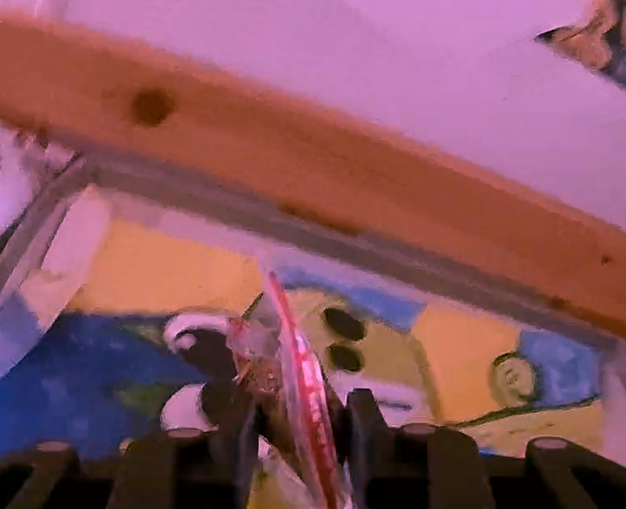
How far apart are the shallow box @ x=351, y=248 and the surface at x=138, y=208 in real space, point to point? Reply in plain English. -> Approximately 11.8 centimeters.
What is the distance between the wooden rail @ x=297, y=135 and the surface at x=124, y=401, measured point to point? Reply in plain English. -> Around 16.0 centimeters, point to point.
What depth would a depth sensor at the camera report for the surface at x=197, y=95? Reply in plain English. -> Somewhere near 29.8 centimeters.
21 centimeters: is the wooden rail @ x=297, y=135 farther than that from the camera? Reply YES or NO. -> YES
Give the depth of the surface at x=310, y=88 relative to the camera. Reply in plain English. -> 36.7 centimeters.
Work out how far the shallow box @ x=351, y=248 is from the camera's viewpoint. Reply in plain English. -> 33.4 centimeters from the camera.
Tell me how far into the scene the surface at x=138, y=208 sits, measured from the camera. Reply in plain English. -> It's roughly 31.1 centimeters from the lens.
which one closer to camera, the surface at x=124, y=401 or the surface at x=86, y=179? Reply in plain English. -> The closer one is the surface at x=124, y=401.
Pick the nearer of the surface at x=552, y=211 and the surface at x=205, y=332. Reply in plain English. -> The surface at x=205, y=332 sits closer.
